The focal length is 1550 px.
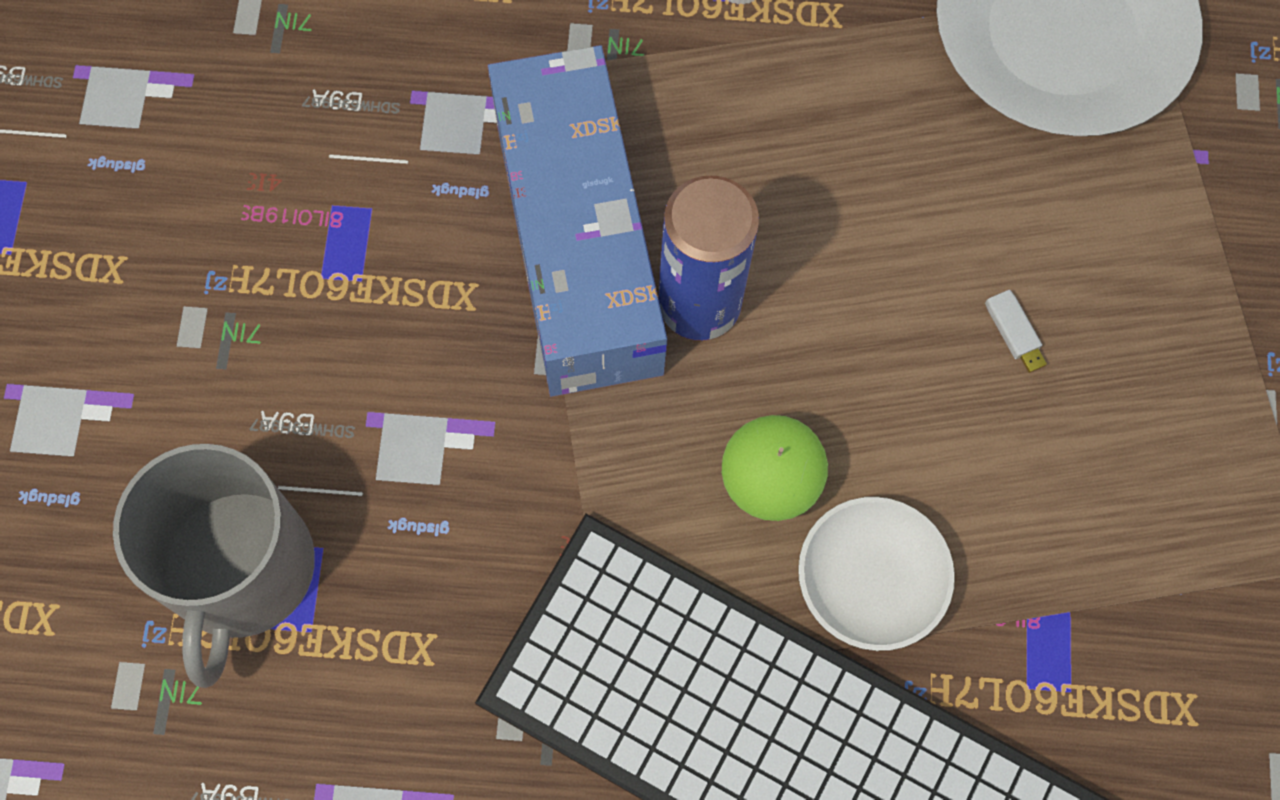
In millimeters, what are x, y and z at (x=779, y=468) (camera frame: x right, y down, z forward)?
(81, 40, 901)

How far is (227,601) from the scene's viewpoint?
0.84 m

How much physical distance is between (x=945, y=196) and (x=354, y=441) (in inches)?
16.31

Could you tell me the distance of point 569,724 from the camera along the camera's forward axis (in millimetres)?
894

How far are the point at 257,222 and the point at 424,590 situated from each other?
0.27 m

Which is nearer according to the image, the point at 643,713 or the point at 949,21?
the point at 643,713

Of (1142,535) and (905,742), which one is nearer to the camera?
(905,742)

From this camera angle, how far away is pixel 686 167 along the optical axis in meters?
1.02

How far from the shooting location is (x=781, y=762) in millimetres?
889

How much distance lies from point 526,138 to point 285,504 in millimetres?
267

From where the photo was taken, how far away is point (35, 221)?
1.01m

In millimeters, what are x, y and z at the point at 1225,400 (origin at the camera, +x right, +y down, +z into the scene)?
(369, 0, 980)

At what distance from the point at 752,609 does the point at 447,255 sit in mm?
302

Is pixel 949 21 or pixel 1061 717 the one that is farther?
pixel 949 21

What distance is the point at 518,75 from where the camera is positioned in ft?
3.17

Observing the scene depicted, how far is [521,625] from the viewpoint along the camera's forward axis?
3.002 ft

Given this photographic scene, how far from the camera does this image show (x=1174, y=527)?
953 millimetres
